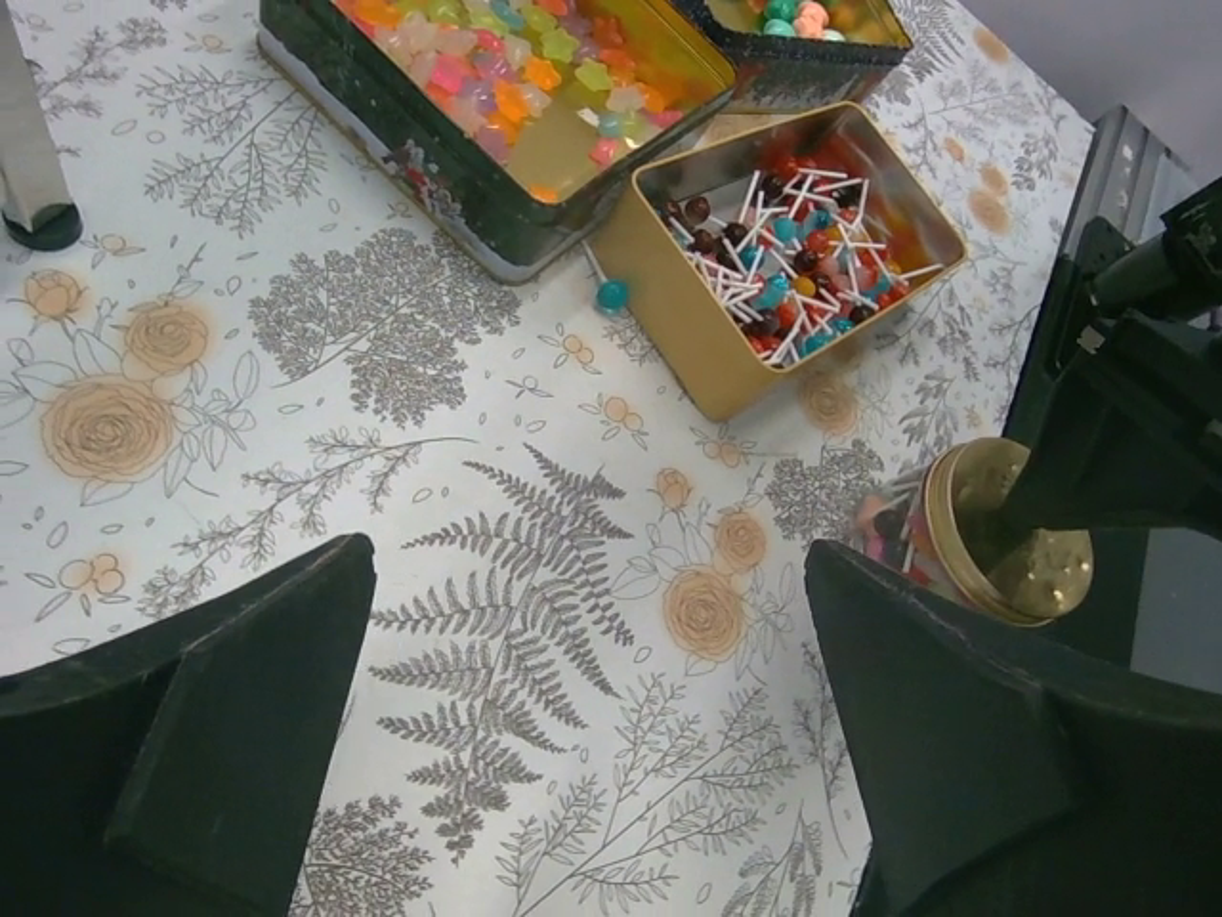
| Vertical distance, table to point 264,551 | 0 mm. |
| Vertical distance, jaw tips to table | 144 mm. |
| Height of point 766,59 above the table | 42 mm. |
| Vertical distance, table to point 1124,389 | 146 mm. |
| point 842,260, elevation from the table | 18 mm. |
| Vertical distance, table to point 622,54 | 16 mm. |
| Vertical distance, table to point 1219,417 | 170 mm. |
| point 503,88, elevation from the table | 15 mm. |
